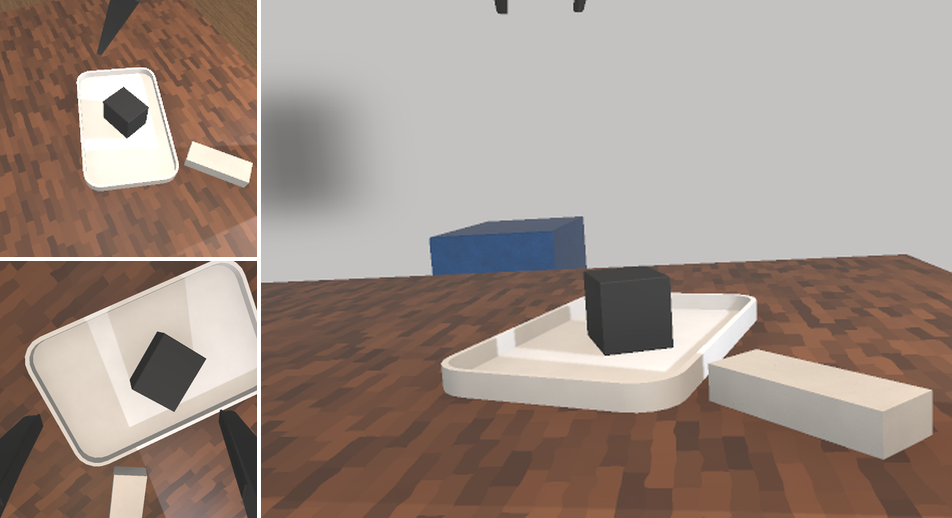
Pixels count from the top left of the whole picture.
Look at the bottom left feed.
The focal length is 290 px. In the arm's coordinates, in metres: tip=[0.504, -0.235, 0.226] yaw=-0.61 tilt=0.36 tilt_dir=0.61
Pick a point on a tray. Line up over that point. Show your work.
Tray: pixel (118, 341)
Where the gripper would land: (121, 352)
Gap right in the picture ≈ -0.003 m
Gap up in the picture ≈ 0.013 m
Picture right, in the arm's axes = (cos(yaw), sin(yaw)) = (cos(-0.61), sin(-0.61)) = (0.820, -0.573)
Picture up, in the arm's axes = (-sin(yaw), cos(yaw)) = (0.573, 0.820)
Move = gap right * picture right + gap up * picture up = -0.003 * (0.820, -0.573) + 0.013 * (0.573, 0.820) = (0.005, 0.012) m
Target = tip + move = (0.504, -0.235) + (0.005, 0.012) = (0.509, -0.223) m
Length of the move = sqrt(0.005^2 + 0.012^2) = 0.013 m
Lined up already (within 0.02 m)? 0.013 < 0.02, so yes
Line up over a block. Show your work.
Block: pixel (128, 492)
Where the gripper would land: (121, 352)
Gap right in the picture ≈ 0.001 m
Gap up in the picture ≈ -0.175 m
Picture right, in the arm's axes = (cos(yaw), sin(yaw)) = (cos(-0.61), sin(-0.61)) = (0.820, -0.573)
Picture up, in the arm's axes = (-sin(yaw), cos(yaw)) = (0.573, 0.820)
Move = gap right * picture right + gap up * picture up = 0.001 * (0.820, -0.573) + (-0.175) * (0.573, 0.820) = (-0.099, -0.144) m
Target = tip + move = (0.504, -0.235) + (-0.099, -0.144) = (0.405, -0.379) m
Length of the move = sqrt((-0.099)^2 + (-0.144)^2) = 0.175 m
Lined up already (within 0.02 m)? 0.175 >= 0.02, so no
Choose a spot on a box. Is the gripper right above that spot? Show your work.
Box: pixel (166, 371)
Where the gripper would land: (121, 352)
Gap right in the picture ≈ 0.045 m
Gap up in the picture ≈ -0.016 m
Picture right, in the arm's axes = (cos(yaw), sin(yaw)) = (cos(-0.61), sin(-0.61)) = (0.820, -0.573)
Picture up, in the arm's axes = (-sin(yaw), cos(yaw)) = (0.573, 0.820)
Move = gap right * picture right + gap up * picture up = 0.045 * (0.820, -0.573) + (-0.016) * (0.573, 0.820) = (0.028, -0.039) m
Target = tip + move = (0.504, -0.235) + (0.028, -0.039) = (0.532, -0.274) m
Length of the move = sqrt(0.028^2 + (-0.039)^2) = 0.048 m
Lined up (within 0.02 m)? 0.048 >= 0.02, so no
